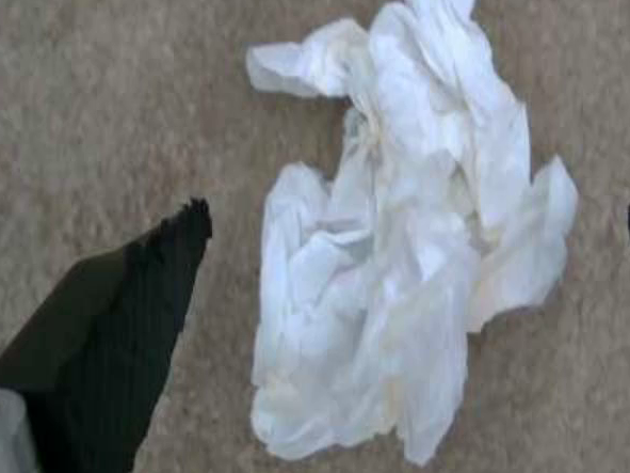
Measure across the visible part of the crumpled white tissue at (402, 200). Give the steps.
True size ≈ 7.4 cm
Opposite edges: (266, 202), (578, 198)
Apparent size = √((578 − 266)² + (202 − 198)²) = 312 px
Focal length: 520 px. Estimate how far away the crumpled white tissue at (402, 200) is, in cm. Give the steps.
Distance = focal length × true size / apparent size = 520 × 7.4 / 312 = 12.3 cm
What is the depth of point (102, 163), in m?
0.142
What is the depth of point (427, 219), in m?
0.118
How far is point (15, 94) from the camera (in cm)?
14.3
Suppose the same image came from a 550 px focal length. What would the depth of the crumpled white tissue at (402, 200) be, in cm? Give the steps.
Distance = focal length × true size / apparent size = 550 × 7.4 / 312 = 13.0 cm
